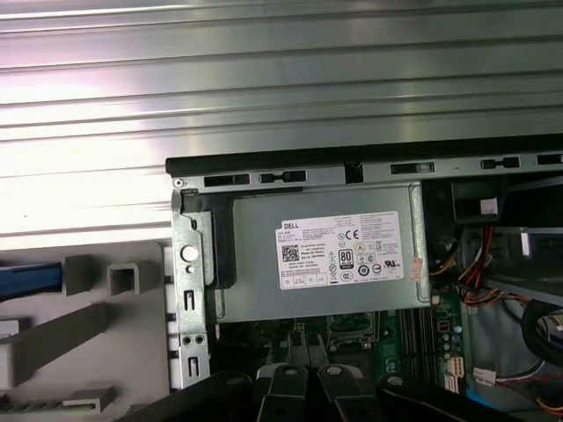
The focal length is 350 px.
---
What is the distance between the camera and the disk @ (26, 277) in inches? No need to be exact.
11 inches.
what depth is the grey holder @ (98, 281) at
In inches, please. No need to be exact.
It's roughly 14 inches from the lens.
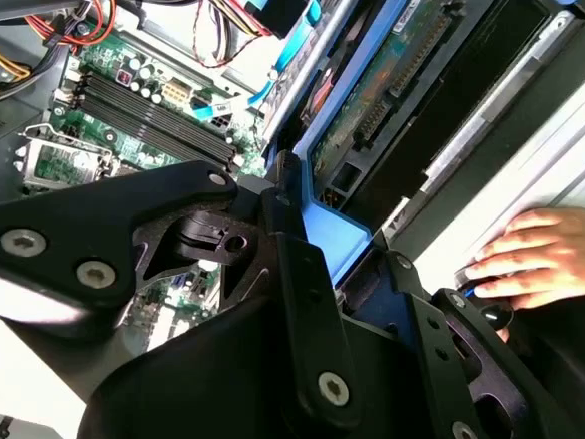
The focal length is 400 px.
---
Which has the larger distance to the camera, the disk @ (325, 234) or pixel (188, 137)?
Pixel (188, 137) is the more distant one.
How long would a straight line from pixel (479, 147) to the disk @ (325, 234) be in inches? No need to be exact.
approx 4 inches
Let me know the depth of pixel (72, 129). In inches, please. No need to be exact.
13 inches or so.
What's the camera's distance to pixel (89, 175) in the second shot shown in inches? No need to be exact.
It's about 14 inches away.
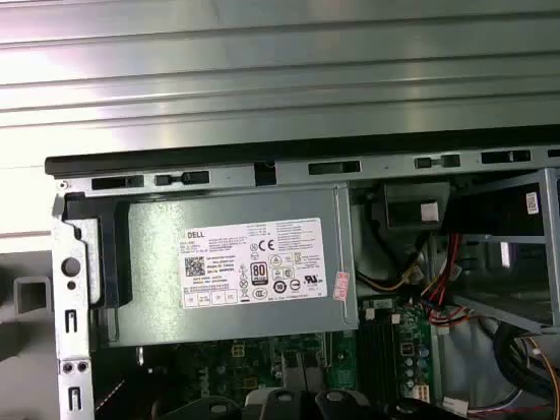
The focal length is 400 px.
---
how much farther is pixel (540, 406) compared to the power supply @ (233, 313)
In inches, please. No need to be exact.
The gap is 6 inches.
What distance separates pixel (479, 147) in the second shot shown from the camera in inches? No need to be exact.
It's about 7 inches away.
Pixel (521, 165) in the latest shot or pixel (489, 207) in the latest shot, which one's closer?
Pixel (521, 165) in the latest shot is closest.
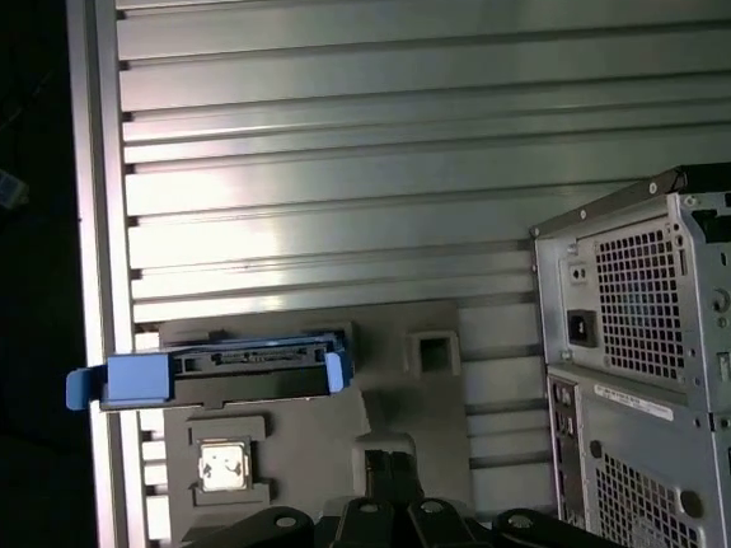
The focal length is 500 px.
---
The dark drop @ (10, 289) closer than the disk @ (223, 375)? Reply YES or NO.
NO
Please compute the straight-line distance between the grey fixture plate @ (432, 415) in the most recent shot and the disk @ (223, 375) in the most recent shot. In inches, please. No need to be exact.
Somewhere around 8 inches.
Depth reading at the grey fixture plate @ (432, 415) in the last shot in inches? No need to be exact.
I'd say 14 inches.
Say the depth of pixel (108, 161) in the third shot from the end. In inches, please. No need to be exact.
The camera is 14 inches from pixel (108, 161) in the third shot from the end.
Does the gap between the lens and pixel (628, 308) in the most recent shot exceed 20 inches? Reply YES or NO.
NO
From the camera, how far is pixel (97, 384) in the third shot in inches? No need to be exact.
Estimated at 8 inches.
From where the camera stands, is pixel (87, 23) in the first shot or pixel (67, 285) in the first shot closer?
Pixel (67, 285) in the first shot is nearer the lens.
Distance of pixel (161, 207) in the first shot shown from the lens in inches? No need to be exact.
Roughly 15 inches from the viewpoint.
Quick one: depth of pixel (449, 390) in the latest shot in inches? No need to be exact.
Looks like 14 inches.
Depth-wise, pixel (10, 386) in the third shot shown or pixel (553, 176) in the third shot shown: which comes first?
Pixel (553, 176) in the third shot shown is nearer.
